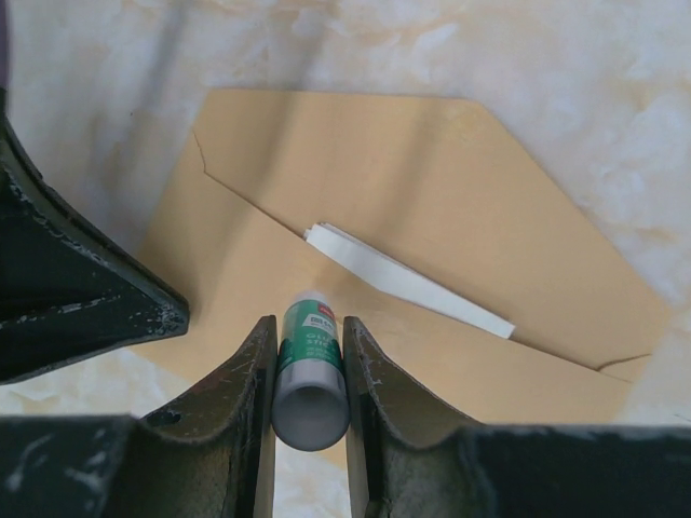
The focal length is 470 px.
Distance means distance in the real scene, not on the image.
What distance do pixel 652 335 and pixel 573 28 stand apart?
13.0 centimetres

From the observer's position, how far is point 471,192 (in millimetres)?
201

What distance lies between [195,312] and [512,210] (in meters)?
0.15

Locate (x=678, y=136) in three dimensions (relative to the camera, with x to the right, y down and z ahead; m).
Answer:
(0.134, -0.049, 0.192)

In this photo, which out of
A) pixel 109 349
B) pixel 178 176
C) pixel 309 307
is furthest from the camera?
pixel 178 176

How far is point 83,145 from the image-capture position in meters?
0.22

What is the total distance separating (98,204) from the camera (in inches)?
8.60

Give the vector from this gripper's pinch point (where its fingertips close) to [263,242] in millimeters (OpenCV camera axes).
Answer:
(-27, -29, 62)

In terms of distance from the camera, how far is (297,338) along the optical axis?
133 millimetres

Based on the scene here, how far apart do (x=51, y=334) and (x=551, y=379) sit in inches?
7.90

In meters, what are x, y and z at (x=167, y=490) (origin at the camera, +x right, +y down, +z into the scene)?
(-0.014, 0.018, 0.036)

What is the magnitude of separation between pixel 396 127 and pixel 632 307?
0.12 meters

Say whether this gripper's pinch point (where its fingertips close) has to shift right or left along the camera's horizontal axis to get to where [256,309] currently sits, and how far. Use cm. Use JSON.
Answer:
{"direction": "left", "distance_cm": 3.1}

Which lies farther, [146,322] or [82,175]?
[82,175]

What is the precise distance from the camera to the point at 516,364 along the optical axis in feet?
0.66

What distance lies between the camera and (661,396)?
0.649 feet

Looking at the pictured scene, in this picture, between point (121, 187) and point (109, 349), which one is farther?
point (121, 187)

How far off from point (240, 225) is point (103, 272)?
0.06 m

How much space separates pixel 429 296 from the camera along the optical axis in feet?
0.67

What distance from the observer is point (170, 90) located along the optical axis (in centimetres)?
21.2

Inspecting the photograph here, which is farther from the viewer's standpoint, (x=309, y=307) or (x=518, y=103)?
(x=518, y=103)

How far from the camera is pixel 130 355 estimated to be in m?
0.22

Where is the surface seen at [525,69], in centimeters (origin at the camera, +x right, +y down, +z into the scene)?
(7.4, -7.9, 19.6)

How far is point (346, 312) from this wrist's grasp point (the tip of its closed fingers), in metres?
0.06

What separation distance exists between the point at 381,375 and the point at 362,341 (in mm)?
23

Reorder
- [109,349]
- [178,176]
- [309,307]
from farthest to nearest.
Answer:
[178,176] → [109,349] → [309,307]

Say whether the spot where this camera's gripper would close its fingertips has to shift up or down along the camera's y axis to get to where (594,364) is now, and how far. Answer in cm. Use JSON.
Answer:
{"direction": "down", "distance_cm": 2.3}
